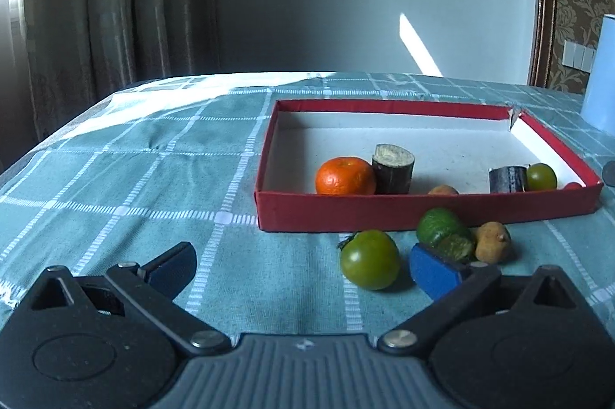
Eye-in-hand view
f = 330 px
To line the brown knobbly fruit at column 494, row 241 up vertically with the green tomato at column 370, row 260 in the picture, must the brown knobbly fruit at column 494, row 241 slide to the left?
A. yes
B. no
A
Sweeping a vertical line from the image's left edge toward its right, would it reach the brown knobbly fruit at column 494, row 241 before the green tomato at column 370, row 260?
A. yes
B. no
B
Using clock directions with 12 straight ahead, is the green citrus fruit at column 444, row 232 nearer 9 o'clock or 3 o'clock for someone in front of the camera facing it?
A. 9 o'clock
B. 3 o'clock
A
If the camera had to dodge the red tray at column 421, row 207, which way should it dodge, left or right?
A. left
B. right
A
